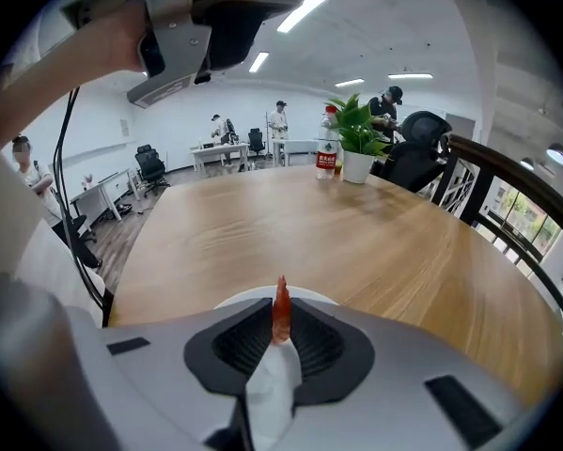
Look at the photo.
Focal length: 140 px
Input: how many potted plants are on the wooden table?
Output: Just one
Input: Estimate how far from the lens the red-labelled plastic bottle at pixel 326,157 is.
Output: Roughly 44.3 centimetres.
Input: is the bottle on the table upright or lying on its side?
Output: Upright
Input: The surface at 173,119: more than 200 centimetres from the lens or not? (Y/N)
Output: Y
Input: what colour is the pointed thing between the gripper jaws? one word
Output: Orange
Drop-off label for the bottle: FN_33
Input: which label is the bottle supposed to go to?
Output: FN_33
